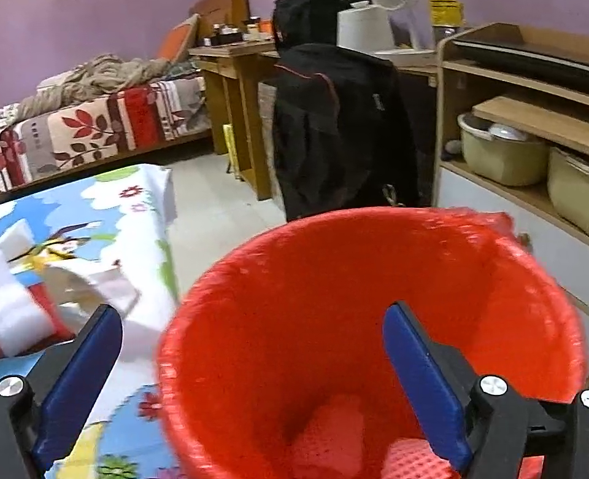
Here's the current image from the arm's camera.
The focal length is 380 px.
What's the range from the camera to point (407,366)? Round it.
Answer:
around 10 cm
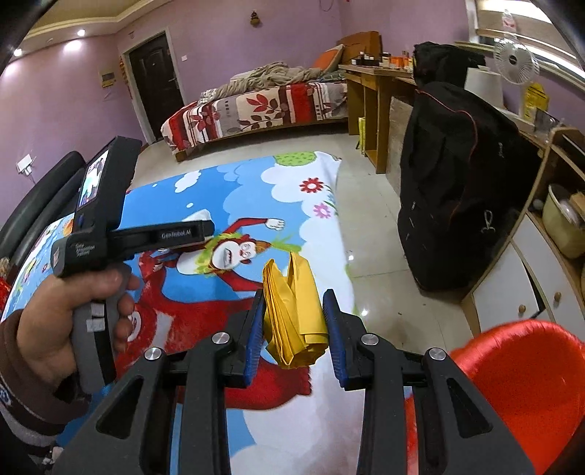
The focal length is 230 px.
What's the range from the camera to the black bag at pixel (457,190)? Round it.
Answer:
around 50 cm
